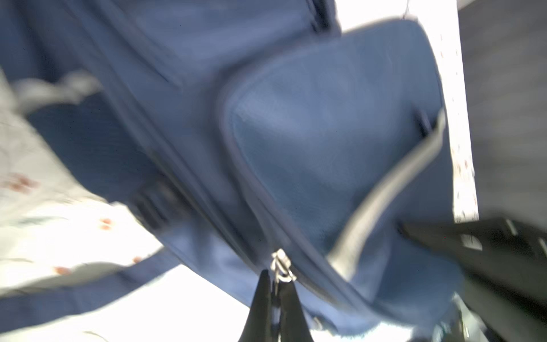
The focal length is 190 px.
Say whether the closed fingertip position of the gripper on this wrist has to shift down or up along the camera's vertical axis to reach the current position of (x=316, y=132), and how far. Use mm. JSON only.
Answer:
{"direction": "up", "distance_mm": 68}

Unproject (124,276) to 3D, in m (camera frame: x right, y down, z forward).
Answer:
(-0.133, 0.089, 0.171)

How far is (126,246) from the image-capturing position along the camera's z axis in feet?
0.568

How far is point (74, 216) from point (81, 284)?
0.171 feet

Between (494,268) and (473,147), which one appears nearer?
(494,268)

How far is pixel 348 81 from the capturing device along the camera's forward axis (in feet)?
0.363

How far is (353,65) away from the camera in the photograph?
11.5 cm

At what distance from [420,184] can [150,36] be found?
18.0cm

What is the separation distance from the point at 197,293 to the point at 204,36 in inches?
8.35

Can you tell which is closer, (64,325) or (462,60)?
(64,325)

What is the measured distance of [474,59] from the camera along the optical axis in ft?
1.758

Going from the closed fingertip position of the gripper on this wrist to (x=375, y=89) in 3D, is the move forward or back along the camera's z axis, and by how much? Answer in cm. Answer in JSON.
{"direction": "forward", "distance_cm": 3.2}

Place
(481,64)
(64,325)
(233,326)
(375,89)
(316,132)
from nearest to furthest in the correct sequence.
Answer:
(316,132) → (375,89) → (64,325) → (233,326) → (481,64)

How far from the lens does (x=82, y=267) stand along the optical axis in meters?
0.159

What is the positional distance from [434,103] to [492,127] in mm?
543

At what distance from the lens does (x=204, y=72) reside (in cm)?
8.4

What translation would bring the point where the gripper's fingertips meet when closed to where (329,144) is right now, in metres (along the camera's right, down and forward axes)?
(0.029, -0.063, 0.003)

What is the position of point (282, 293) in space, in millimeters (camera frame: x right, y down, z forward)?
(3, 45, 75)

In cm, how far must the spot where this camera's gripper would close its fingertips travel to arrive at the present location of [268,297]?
2.1

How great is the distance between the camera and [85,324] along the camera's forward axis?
158 mm

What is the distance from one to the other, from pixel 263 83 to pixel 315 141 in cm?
3.5

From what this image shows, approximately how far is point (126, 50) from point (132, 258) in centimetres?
16.8

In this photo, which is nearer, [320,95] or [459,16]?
[320,95]

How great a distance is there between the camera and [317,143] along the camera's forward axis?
0.307 feet

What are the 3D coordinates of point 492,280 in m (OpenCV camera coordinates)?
(0.117, 0.055, 0.103)

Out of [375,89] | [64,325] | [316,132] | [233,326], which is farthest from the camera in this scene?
[233,326]

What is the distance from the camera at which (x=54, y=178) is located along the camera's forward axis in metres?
0.155
